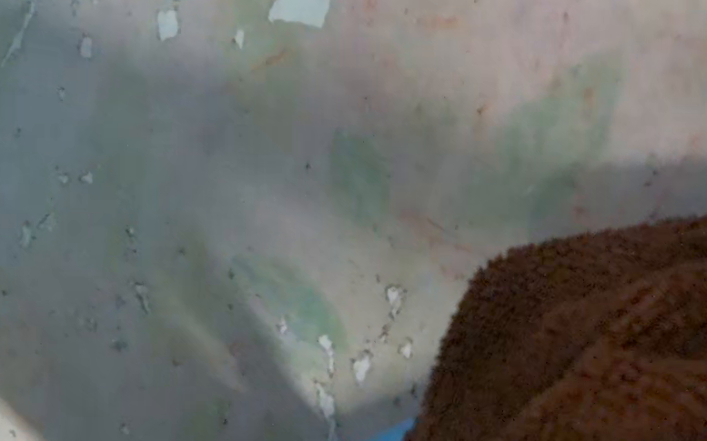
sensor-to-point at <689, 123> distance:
92mm
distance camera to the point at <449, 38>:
118mm
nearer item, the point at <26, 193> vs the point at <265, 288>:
the point at <265, 288>
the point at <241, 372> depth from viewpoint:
147mm
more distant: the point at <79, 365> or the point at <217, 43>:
the point at <79, 365>
